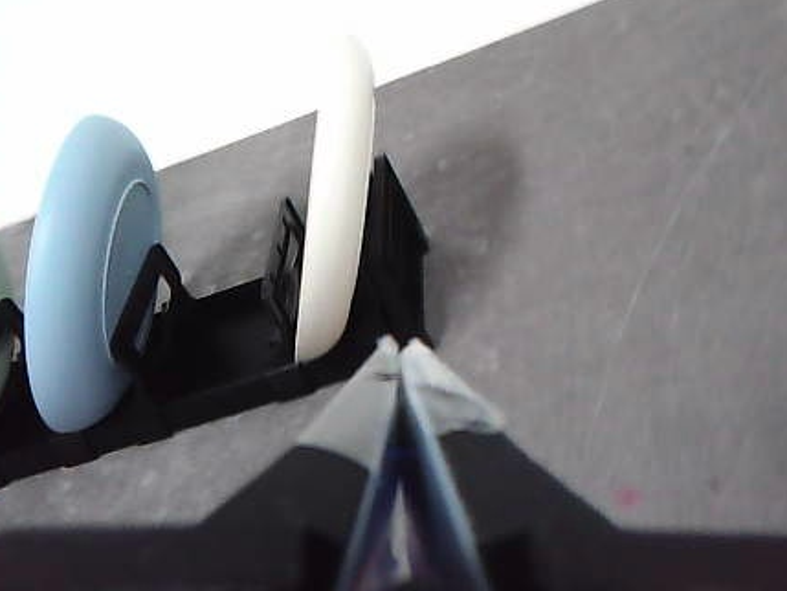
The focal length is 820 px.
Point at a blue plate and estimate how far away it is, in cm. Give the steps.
Pixel: (96, 230)
Opposite edges: (53, 428), (121, 125)
Apparent size = √((121 − 53)² + (428 − 125)²) = 311 px
True size ≈ 18.3 cm
Distance from the camera = focal length × true size ÷ apparent size = 820 × 18.3 ÷ 311 = 48.3 cm
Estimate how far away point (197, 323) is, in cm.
59.8
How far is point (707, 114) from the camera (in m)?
0.57
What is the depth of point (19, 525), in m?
0.51
